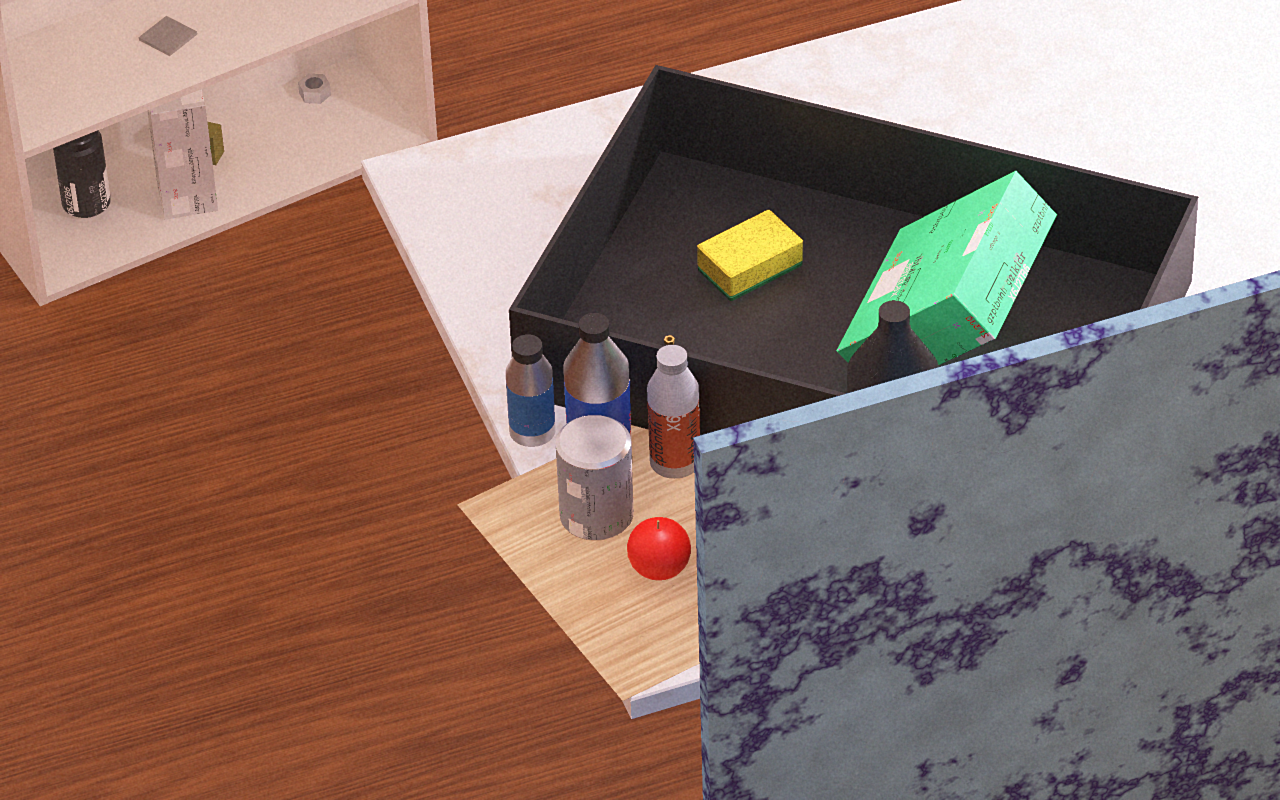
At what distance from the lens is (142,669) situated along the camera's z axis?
5.63 m

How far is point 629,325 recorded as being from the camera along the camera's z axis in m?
4.82

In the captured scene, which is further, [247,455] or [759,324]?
[247,455]

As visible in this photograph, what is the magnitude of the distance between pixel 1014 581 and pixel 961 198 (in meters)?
0.73

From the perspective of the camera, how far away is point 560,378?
15.463ft

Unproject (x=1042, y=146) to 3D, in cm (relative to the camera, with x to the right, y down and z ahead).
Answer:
(43.4, -27.3, 500.3)

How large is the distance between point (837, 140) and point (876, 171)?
5.3 centimetres

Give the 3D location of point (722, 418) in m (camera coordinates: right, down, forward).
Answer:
(0.083, 0.019, 4.661)

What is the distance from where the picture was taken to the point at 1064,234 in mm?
4864

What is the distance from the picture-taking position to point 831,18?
645.0cm

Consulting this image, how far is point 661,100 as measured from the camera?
495.6 cm

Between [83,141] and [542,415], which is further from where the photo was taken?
[83,141]

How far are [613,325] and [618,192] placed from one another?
0.535 ft

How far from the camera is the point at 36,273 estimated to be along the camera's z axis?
604.2 centimetres

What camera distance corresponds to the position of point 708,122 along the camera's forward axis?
16.247 feet

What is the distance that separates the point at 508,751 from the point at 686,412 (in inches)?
40.19

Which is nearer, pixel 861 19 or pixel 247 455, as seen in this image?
pixel 247 455
